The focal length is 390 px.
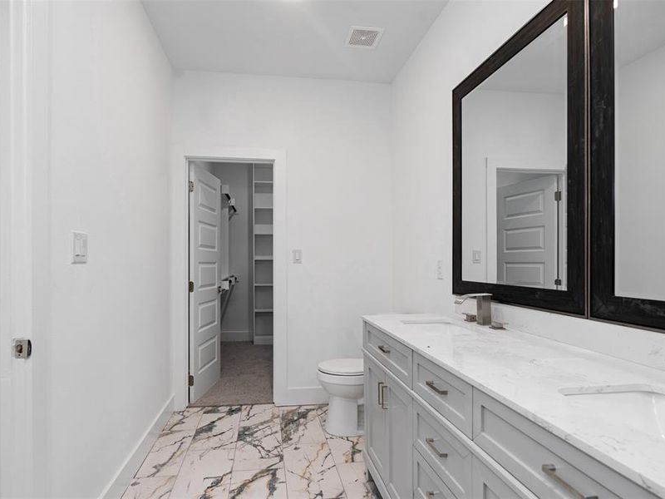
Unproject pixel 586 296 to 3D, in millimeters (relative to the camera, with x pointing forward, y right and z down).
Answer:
(1387, 868, 161)

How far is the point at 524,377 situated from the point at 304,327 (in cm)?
232

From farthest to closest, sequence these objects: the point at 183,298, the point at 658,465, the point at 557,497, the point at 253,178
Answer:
the point at 253,178, the point at 183,298, the point at 557,497, the point at 658,465

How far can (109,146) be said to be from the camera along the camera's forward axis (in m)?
1.86

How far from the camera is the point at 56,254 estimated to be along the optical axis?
1390 millimetres

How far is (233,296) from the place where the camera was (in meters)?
5.47

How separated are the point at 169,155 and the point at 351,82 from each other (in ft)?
5.31

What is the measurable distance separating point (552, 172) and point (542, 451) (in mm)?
1114

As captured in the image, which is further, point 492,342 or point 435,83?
point 435,83

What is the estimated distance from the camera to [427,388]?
140cm

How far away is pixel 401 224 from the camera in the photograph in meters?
3.16

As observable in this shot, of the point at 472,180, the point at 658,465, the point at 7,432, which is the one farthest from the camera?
the point at 472,180

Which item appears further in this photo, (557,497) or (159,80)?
(159,80)

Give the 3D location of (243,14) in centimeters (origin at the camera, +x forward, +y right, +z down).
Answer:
(245, -56, -147)

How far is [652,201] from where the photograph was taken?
1156mm

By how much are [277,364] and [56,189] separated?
2.23m

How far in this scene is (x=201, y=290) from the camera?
3.33 meters

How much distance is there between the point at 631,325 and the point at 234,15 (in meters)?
2.58

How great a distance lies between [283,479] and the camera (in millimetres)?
2136

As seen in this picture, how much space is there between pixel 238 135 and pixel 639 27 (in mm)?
2620

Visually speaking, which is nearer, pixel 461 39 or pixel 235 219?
pixel 461 39

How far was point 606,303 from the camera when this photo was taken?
4.28 ft

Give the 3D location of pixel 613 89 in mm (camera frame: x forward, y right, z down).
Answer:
(1279, 885, -504)
